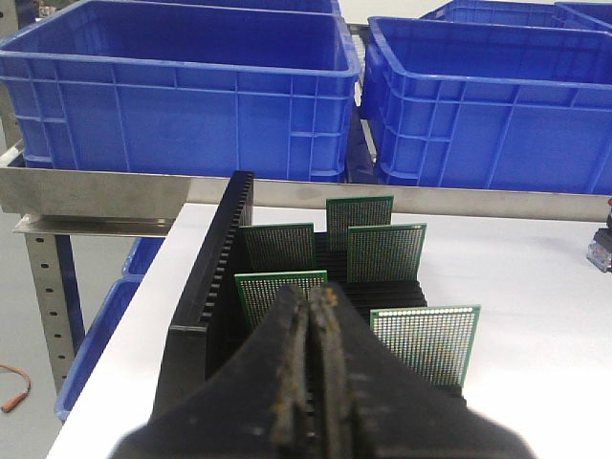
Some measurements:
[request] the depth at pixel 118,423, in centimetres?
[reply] 30.8 cm
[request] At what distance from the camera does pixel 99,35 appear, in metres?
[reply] 0.795 m
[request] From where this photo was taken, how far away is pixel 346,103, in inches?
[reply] 22.1 in
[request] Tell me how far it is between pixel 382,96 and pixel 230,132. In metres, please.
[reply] 0.215 m
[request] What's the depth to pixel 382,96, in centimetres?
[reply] 63.9 cm
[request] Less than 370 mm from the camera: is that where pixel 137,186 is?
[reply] no
